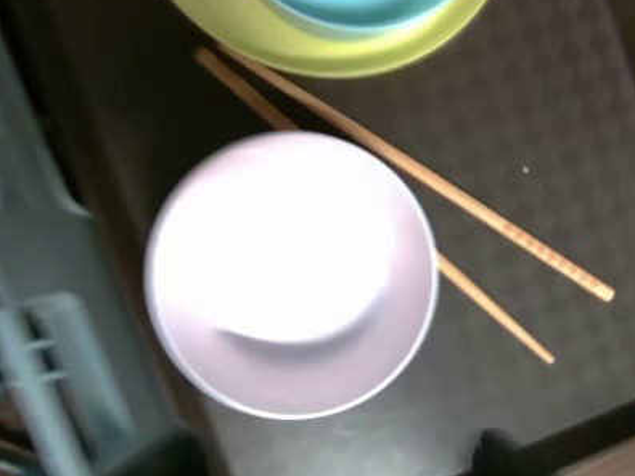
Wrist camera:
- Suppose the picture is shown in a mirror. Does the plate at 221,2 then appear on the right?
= yes
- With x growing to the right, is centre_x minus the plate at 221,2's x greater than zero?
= yes
